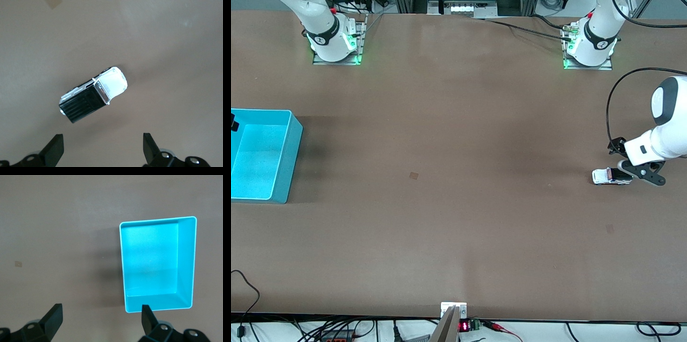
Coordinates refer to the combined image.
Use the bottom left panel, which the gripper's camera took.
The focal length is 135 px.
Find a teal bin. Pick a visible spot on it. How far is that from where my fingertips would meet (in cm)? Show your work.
Where the fingertips would meet: at (103, 307), depth ≈ 16.4 cm
Teal bin: at (184, 261), depth ≈ 49.0 cm
Forward = object depth - fingertip depth = 49.0 - 16.4 = 32.6 cm
Right of the fingertips ≈ 27.6 cm
Down from the fingertips ≈ -5.0 cm
Total distance = sqrt(forward^2 + right^2 + down^2) = sqrt(32.6^2 + 27.6^2 + (-5.0)^2) = 43.0 cm
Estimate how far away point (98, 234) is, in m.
0.526
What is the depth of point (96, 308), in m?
0.595
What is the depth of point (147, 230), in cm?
51.9
